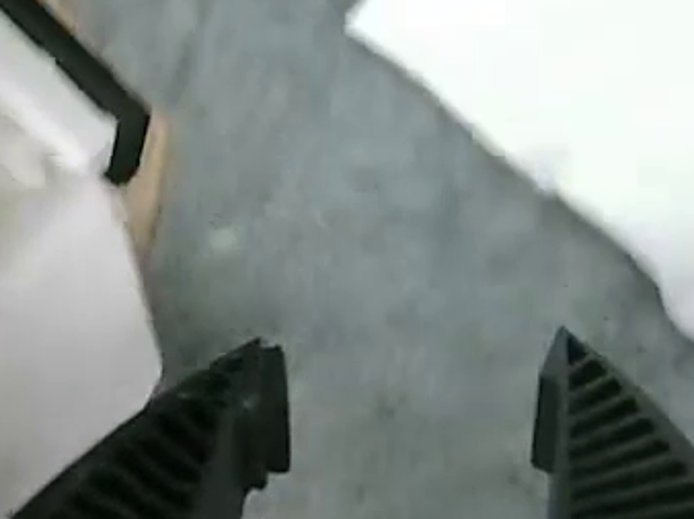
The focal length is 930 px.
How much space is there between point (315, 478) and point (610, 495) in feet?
0.398

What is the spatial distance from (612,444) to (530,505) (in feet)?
0.360

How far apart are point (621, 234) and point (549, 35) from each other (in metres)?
0.041

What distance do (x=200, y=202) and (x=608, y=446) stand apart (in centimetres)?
9.9

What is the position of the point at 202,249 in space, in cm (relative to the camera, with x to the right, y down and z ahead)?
(-2.9, -0.2, 18.5)

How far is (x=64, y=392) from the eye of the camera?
5.96 inches

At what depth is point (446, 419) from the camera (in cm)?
20.0

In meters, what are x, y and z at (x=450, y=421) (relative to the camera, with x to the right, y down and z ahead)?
(0.022, 0.035, 0.200)

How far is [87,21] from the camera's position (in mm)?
165

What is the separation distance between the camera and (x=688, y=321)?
0.598 ft

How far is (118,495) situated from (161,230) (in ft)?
0.286

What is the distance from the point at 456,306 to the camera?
7.32 inches

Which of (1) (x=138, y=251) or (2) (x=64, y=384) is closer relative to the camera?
(2) (x=64, y=384)

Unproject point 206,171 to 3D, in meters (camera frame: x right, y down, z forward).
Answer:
(-0.027, -0.017, 0.176)

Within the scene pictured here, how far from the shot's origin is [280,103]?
0.552ft

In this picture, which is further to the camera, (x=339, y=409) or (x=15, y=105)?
(x=339, y=409)

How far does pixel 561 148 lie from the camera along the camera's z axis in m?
0.167

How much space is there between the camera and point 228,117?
170mm

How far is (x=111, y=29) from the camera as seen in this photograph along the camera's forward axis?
0.540 feet

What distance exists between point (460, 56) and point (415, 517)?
0.357ft

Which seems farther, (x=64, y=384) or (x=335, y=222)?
(x=335, y=222)
